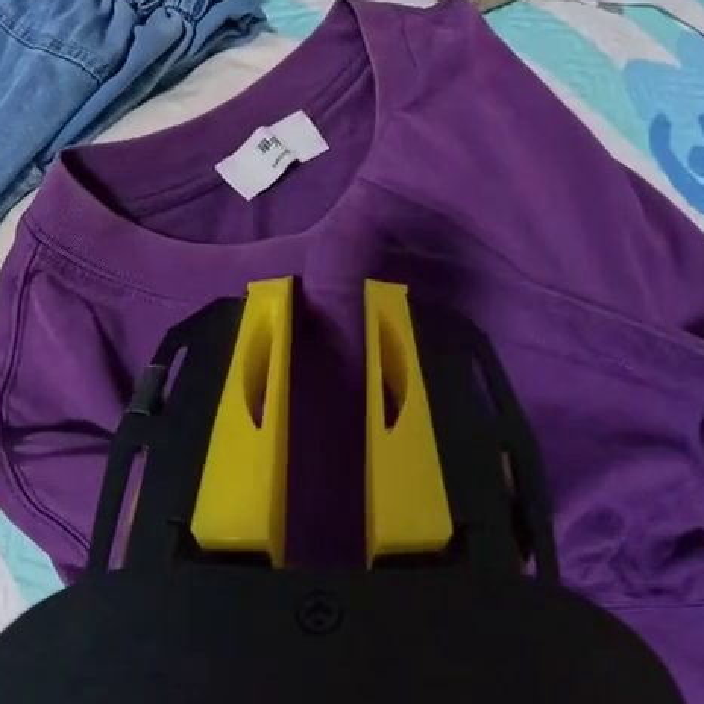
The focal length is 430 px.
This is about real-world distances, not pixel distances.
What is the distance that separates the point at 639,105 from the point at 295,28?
0.751 ft

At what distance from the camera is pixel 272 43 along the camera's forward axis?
0.190 m

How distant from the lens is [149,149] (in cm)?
15.2

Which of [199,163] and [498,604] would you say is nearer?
[498,604]

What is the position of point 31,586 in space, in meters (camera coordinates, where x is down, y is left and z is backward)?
(0.123, 0.154, -0.159)

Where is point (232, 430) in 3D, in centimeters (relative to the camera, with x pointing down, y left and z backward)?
(1.6, 2.3, -8.1)

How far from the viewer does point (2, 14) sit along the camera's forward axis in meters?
0.144

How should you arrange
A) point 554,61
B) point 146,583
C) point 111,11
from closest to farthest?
point 146,583 → point 111,11 → point 554,61

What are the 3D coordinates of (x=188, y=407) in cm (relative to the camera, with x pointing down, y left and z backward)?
(1.2, 3.3, -8.4)

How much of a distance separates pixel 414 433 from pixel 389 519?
0.062 ft

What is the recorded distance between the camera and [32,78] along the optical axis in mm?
136

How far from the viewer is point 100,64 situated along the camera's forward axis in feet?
0.482

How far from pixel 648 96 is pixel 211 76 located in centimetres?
27.9

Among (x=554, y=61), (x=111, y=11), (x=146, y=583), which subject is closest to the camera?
(x=146, y=583)

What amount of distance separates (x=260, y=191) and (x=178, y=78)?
0.276 feet

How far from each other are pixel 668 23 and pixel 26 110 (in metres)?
0.460

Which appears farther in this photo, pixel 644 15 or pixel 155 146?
pixel 644 15

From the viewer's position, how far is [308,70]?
0.597 ft

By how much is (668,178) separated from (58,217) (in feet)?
1.035

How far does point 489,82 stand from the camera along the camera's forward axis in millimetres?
186

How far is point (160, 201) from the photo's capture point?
0.163m

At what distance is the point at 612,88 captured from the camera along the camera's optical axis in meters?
0.212

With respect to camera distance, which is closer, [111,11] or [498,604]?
[498,604]
